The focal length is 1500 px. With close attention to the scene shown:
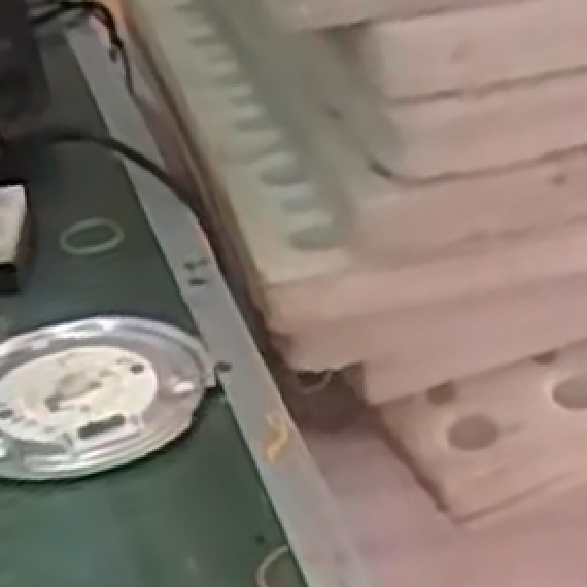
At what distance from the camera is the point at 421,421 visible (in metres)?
0.818

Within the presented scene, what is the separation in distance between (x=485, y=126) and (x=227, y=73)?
0.280m

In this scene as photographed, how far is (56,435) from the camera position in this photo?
22.07 inches

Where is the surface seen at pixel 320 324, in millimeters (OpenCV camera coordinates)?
(13, 15, 733)

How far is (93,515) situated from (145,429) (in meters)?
0.045

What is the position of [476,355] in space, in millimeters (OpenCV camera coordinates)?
(97, 32, 800)

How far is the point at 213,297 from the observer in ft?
2.120

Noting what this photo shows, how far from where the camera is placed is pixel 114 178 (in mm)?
731

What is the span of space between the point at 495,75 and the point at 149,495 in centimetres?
26.8

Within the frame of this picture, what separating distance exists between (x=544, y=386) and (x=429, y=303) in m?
0.114

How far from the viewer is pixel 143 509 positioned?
52.6cm

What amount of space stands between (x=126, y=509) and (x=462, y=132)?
26.0 centimetres

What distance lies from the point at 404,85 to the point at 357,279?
9.8cm

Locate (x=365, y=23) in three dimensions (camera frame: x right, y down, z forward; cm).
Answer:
(3.2, -12.0, 66.5)

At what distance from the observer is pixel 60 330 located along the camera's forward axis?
24.48 inches

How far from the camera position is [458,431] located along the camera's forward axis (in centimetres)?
80.6

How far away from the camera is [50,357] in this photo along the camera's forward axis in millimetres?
607

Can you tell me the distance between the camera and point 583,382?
0.814 m
